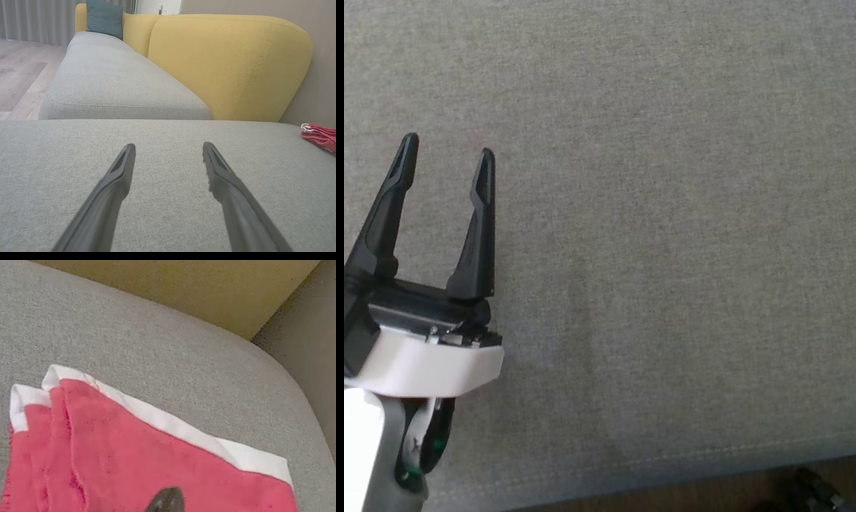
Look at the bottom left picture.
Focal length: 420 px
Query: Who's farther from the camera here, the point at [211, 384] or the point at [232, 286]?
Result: The point at [232, 286].
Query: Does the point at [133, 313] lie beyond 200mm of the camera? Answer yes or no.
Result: Yes.
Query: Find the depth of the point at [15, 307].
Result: 268mm.
